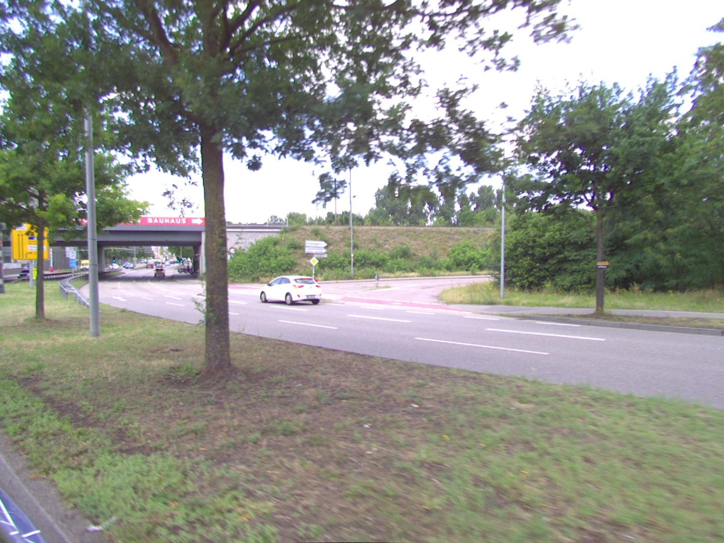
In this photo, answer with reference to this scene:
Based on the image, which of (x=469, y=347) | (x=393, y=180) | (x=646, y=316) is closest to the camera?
(x=393, y=180)

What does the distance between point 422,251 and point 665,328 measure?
46184 millimetres

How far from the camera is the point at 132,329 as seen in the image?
12295 millimetres

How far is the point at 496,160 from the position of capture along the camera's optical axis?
4999 mm

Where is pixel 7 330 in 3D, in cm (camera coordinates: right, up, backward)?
(-983, -158, -1231)

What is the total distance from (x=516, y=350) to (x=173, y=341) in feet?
25.0

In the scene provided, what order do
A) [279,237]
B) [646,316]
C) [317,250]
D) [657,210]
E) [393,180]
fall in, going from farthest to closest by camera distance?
[279,237], [317,250], [646,316], [657,210], [393,180]

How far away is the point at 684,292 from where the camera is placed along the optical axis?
23.8 metres

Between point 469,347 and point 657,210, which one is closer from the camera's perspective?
point 469,347

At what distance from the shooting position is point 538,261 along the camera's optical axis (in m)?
28.4

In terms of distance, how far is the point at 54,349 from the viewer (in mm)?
8825

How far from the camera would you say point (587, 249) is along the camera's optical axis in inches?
1058

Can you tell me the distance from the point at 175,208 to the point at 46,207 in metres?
8.77

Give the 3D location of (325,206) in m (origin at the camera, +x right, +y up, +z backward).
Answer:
(-0.30, 0.53, -3.76)

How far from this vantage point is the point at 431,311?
2190 cm

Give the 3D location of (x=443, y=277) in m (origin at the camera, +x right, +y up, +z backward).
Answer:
(9.32, -0.70, -51.91)

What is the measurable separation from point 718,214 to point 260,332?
20464 mm

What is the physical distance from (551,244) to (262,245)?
36370 mm

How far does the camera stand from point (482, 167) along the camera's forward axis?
5959mm

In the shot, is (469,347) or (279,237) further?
(279,237)

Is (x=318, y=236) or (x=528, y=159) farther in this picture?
(x=318, y=236)

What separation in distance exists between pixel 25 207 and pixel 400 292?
28094 millimetres

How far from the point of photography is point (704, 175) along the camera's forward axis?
12.9 metres
